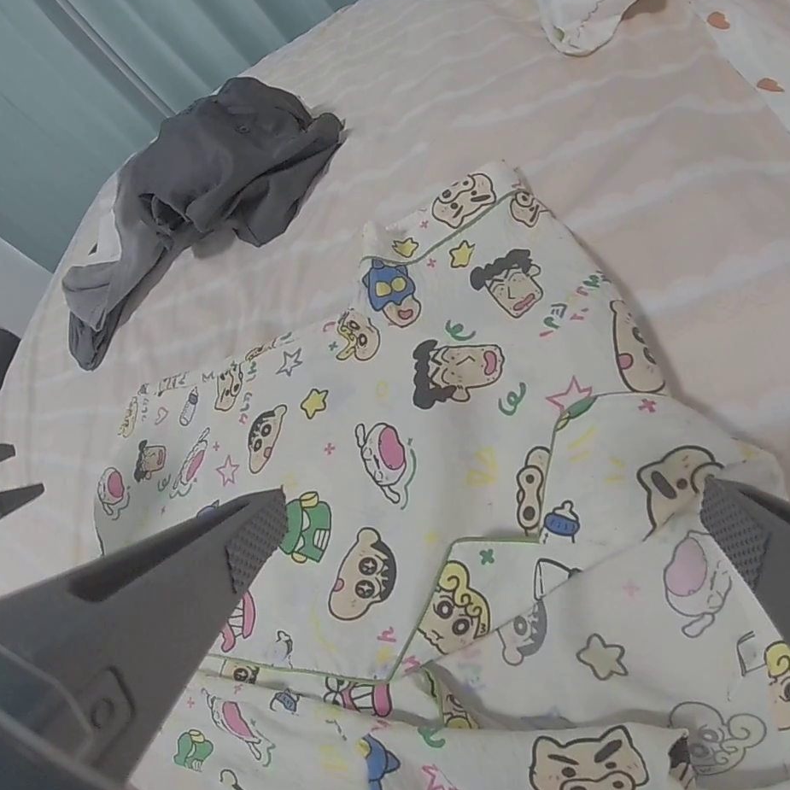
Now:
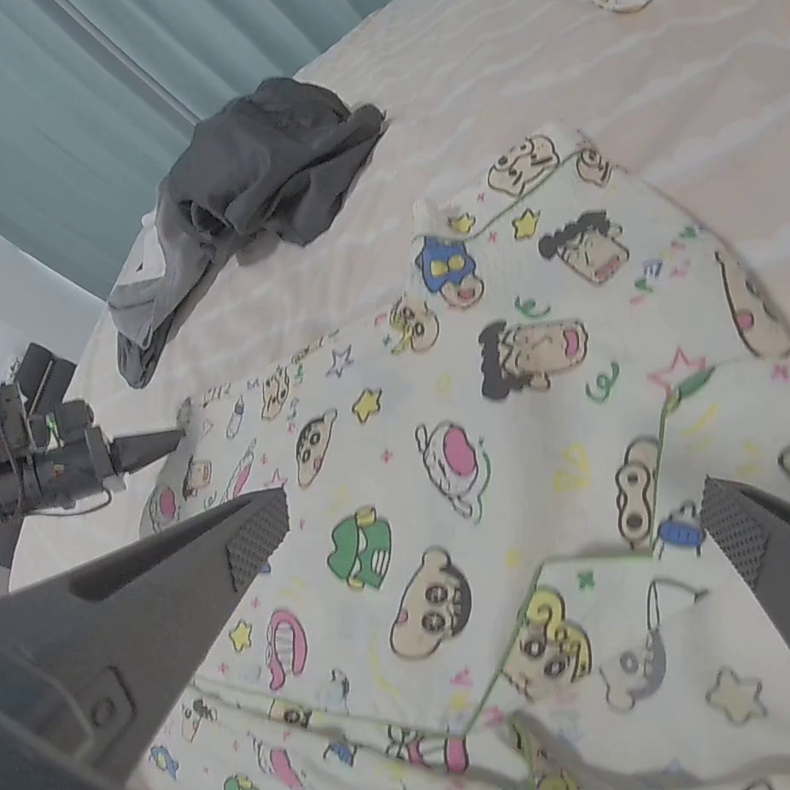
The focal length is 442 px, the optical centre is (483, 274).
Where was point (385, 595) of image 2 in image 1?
[325, 567]
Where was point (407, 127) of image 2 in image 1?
[364, 141]
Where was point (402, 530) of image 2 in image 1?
[341, 512]
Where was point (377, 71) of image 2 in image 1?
[340, 75]
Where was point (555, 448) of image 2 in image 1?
[470, 450]
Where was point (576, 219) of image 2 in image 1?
[504, 255]
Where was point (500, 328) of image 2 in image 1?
[432, 346]
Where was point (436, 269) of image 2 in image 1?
[381, 289]
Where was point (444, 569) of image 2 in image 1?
[375, 545]
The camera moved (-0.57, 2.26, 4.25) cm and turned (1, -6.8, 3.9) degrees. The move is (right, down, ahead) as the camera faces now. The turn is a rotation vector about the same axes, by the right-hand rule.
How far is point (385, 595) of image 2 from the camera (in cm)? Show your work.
Match in image 1: (325, 567)
Lens distortion: too large to triangulate
Estimated depth ≈ 19.7 cm
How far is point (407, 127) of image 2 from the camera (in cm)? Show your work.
Match in image 1: (364, 141)
Lens distortion: small
Without the rotation = (364, 141) rotated by (-1, 6.8, -3.9) degrees = (411, 159)
Shift in y = 159 − 127 = 32 px
Pixels from centre = 159 − 274 = -115 px
Depth = (focal length × move down − pixels from centre × move ahead) ÷ shift = (442 × 2.26 − (-115) × 4.25) ÷ 32 = (998.92 − (-488.75)) ÷ 32 = 1487.67 ÷ 32 = 46.5 cm
